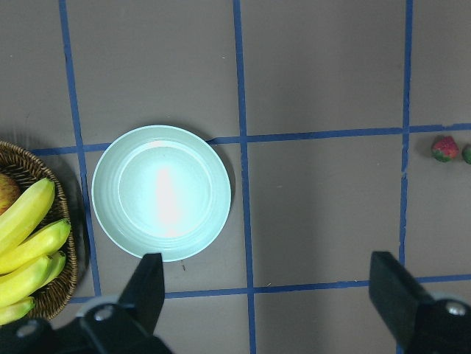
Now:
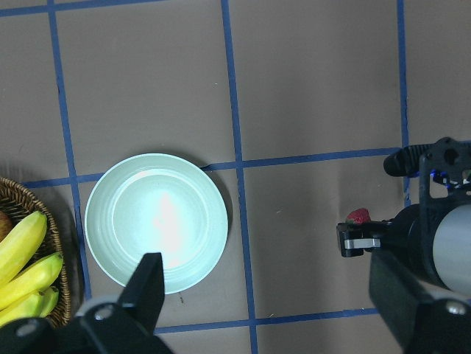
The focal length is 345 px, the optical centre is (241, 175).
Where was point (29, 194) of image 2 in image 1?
[37, 161]
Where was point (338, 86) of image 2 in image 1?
[343, 65]
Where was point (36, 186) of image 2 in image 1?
[43, 154]
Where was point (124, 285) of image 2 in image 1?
[128, 251]
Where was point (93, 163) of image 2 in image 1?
[99, 133]
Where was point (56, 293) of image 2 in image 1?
[63, 258]
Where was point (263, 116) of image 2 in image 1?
[268, 92]
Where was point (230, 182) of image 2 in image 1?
[234, 156]
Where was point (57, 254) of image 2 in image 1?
[64, 220]
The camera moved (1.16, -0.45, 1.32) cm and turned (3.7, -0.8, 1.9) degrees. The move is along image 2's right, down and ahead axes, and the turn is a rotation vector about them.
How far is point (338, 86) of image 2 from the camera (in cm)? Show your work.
Same point in image 1: (343, 65)
Lens distortion: small
Without the rotation = (343, 65) rotated by (-3.7, 0.8, -1.9) degrees = (343, 85)
Parallax in x = 343 - 338 = 5 px, too small to triangulate
Depth by eye ≈ 48.1 cm
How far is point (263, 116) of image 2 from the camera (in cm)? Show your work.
Same point in image 1: (268, 92)
Lens distortion: small
Without the rotation = (268, 92) rotated by (-3.7, 0.8, -1.9) degrees = (270, 114)
Parallax in x = 270 - 263 = 7 px, too small to triangulate
Depth by eye ≈ 48.4 cm
